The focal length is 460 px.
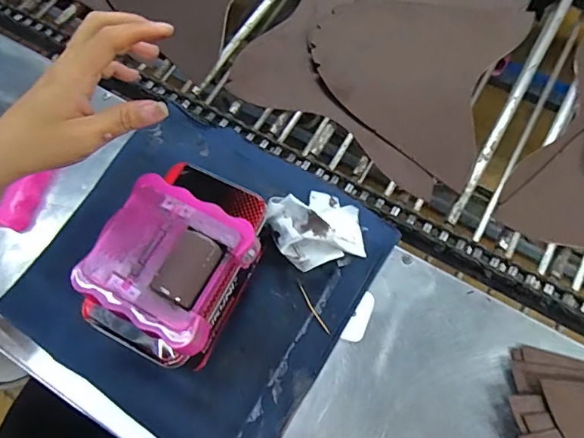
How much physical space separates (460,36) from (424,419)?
0.464 m

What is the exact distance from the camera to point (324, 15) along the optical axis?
61.0 cm

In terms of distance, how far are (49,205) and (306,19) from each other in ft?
1.277

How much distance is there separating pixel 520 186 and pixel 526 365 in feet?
0.641

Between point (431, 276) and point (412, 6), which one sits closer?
point (431, 276)

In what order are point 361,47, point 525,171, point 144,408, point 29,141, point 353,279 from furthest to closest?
1. point 361,47
2. point 525,171
3. point 353,279
4. point 144,408
5. point 29,141

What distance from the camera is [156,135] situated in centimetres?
51.2

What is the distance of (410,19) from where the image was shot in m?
0.617

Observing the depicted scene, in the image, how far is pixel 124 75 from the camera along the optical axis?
1.229 ft

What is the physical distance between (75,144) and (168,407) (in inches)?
9.96

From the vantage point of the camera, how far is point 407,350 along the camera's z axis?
0.451 m

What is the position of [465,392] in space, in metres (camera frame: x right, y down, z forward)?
(0.160, 0.160, 0.438)

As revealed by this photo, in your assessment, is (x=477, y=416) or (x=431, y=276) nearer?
(x=477, y=416)

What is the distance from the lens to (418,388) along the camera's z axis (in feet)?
1.441

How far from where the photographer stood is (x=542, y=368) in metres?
0.436

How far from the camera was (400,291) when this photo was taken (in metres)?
0.473

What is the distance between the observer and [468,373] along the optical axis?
444 millimetres

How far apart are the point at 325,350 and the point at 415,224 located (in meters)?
0.172

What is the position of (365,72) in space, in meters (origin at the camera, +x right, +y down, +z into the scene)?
(0.094, -0.190, 0.606)

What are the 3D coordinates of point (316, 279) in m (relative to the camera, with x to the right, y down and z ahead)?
(0.025, 0.061, 0.471)

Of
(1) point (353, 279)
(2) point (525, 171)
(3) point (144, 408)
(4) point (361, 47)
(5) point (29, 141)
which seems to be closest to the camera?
(5) point (29, 141)

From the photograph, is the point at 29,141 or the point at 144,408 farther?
the point at 144,408

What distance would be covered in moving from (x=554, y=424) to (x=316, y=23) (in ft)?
1.675
